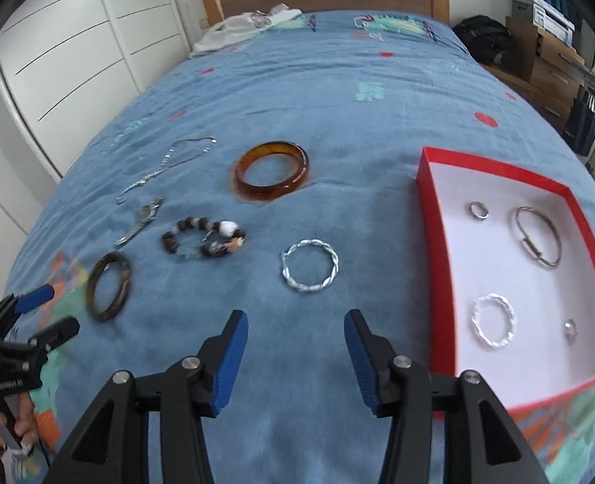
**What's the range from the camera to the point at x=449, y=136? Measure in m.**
Looks like 0.245 m.

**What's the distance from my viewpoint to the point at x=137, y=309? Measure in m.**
The point at x=137, y=309 sits about 0.179 m away.

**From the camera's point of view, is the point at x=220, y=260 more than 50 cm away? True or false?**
false

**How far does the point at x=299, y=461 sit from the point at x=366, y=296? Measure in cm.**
Best guess: 11.4 cm.

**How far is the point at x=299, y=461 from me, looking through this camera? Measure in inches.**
The depth is 4.0 in.

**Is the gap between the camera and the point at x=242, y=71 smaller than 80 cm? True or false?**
true

